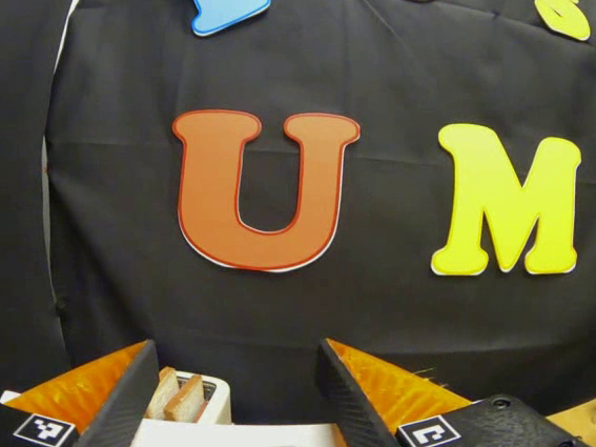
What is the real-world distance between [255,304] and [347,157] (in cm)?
30.1

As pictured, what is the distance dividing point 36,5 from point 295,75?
1.773 feet

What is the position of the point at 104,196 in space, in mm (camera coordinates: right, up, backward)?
(-329, 51, -504)

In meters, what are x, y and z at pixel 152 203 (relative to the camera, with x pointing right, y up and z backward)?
(-0.240, 0.036, -0.518)

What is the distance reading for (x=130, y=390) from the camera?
10.3cm

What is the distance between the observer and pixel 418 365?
52.2cm

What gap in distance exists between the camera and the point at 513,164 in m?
0.479

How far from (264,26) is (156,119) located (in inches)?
10.46

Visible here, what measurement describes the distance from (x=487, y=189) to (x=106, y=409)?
22.38 inches

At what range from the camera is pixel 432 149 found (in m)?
0.491

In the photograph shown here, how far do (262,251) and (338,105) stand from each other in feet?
0.942

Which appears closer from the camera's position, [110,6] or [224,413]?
[224,413]

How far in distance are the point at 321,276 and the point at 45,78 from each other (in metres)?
0.638

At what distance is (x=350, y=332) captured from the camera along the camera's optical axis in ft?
1.724

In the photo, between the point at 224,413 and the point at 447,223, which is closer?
the point at 224,413

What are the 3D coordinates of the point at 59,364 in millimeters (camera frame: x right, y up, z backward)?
(-472, -341, -500)

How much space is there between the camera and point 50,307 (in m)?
0.494

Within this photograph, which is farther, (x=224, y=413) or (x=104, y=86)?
(x=104, y=86)

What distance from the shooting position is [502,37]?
0.442 metres

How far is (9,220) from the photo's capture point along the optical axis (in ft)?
1.369

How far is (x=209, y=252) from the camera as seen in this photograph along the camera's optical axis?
521 millimetres
